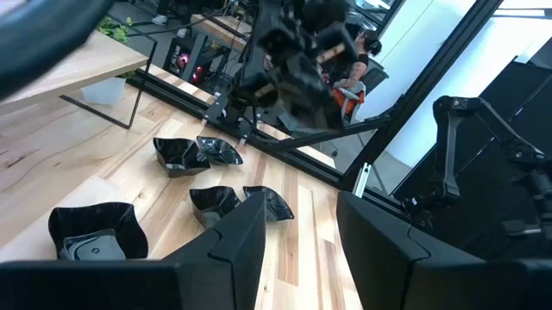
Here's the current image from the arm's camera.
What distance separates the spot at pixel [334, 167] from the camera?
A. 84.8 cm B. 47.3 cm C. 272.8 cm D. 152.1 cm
A

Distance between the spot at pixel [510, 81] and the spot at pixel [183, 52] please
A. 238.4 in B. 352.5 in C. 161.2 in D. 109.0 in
D

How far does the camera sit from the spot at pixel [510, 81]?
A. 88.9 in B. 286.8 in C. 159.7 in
A

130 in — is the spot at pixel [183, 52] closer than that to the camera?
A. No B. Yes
B

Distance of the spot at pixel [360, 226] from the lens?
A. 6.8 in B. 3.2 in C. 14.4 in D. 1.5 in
B

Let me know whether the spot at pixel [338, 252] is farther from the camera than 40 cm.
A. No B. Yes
B

